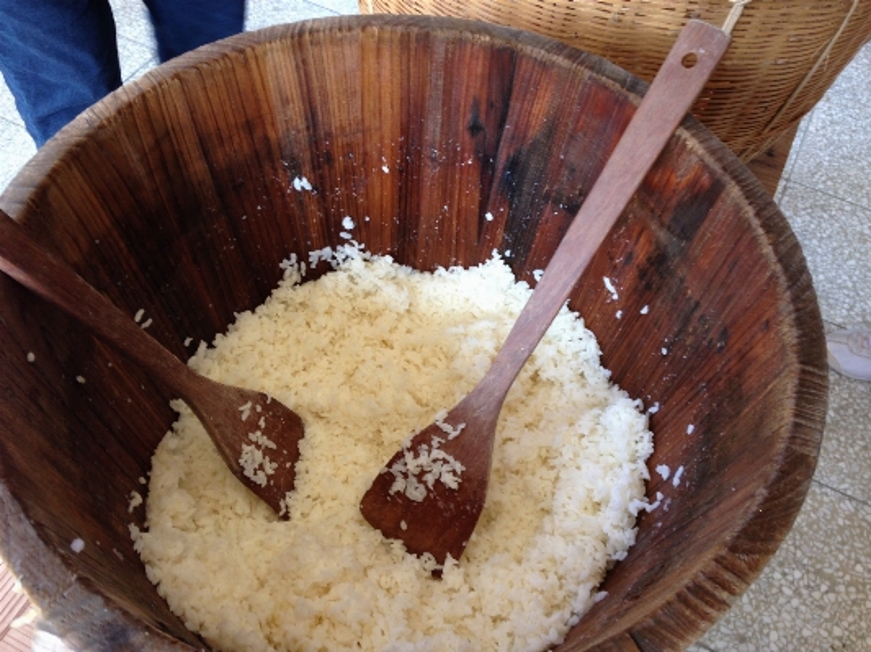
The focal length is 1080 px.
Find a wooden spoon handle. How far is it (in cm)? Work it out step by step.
Location: (615, 187)
Opposite edges: (494, 392), (713, 26)
Apparent span = sqrt((713 - 494)^2 + (392 - 26)^2) = 427 px
Real span ≈ 25.2 cm
Depth = focal length * real span / apparent span = 1080 * 25.2 / 427 = 63.7 cm
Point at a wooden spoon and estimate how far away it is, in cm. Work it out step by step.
Location: (561, 276)
Opposite edges: (404, 541), (713, 26)
Apparent span = sqrt((713 - 404)^2 + (541 - 26)^2) = 601 px
Real span ≈ 36.7 cm
Depth = focal length * real span / apparent span = 1080 * 36.7 / 601 = 66.0 cm
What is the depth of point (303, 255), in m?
0.775
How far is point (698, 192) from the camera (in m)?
0.638
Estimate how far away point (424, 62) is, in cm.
68.9
